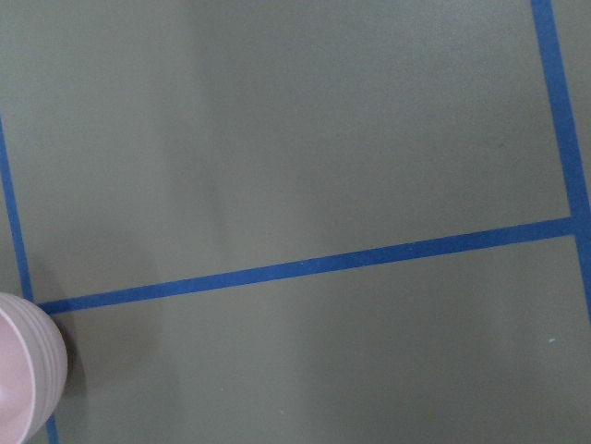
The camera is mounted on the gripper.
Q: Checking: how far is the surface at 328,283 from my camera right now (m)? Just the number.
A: 0.278
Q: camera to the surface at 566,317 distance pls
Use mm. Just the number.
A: 243
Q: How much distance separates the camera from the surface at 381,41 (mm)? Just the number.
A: 263
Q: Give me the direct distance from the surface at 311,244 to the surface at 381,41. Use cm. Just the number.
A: 13.5
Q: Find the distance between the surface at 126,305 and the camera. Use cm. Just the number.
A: 31.9
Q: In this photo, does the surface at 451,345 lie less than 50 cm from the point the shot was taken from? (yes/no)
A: yes
